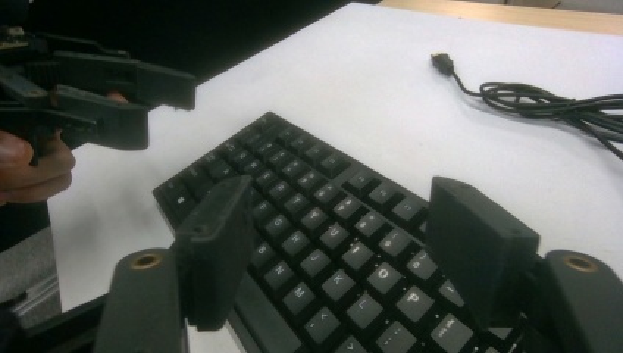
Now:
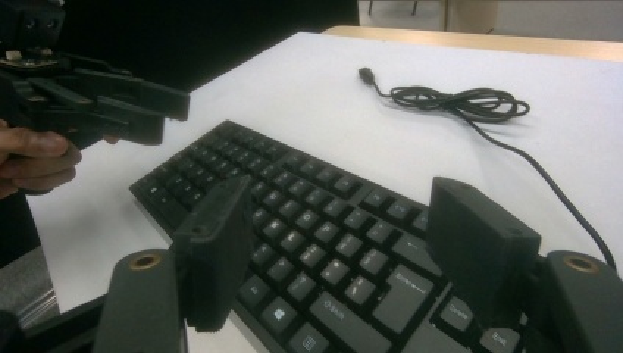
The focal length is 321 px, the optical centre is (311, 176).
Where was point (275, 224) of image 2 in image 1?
[337, 278]
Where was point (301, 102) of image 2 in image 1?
[359, 93]
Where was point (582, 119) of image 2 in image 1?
out of view
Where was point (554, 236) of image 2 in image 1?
out of view
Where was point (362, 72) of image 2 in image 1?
[436, 59]
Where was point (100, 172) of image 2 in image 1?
[123, 164]
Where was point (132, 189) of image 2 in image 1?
[156, 193]
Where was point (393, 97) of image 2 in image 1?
[483, 97]
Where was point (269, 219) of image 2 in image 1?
[328, 269]
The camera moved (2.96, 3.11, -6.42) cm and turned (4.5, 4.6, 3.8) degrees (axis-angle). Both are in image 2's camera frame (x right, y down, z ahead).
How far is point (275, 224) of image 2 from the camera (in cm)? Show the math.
Match in image 1: (337, 278)
Lens distortion: small
Without the rotation = (337, 278) rotated by (-4.5, -4.6, -3.8) degrees = (319, 305)
Shift in y = 305 - 224 = 81 px
Pixels from centre = 305 - 176 = 129 px
Depth = (focal length * move down - pixels from centre * move ahead) / shift = (321 * 3.11 - 129 * (-6.42)) / 81 = (998.31 - (-828.18)) / 81 = 1826.49 / 81 = 22.5 cm
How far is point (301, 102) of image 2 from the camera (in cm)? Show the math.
Match in image 1: (359, 93)
Lens distortion: small
Without the rotation = (359, 93) rotated by (-4.5, -4.6, -3.8) degrees = (328, 118)
Shift in x = 328 - 301 = 27 px
Pixels from centre = 328 - 311 = 17 px
Depth = (focal length * move right - pixels from centre * move ahead) / shift = (321 * 2.96 - 17 * (-6.42)) / 27 = (950.16 - (-109.14)) / 27 = 1059.3 / 27 = 39.2 cm
